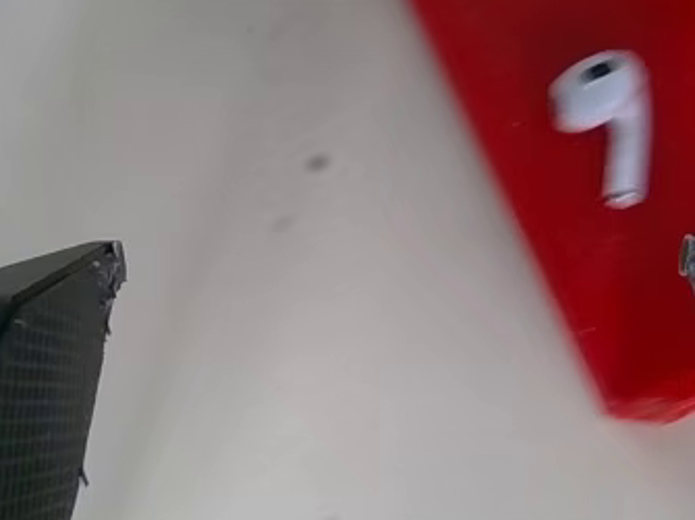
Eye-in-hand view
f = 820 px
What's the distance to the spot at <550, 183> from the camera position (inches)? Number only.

7.1

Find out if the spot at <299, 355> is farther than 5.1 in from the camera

yep

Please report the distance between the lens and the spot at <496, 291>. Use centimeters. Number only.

18.7

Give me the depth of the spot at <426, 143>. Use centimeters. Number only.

19.4

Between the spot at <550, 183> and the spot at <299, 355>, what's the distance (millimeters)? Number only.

68

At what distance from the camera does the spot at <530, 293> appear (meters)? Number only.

0.185

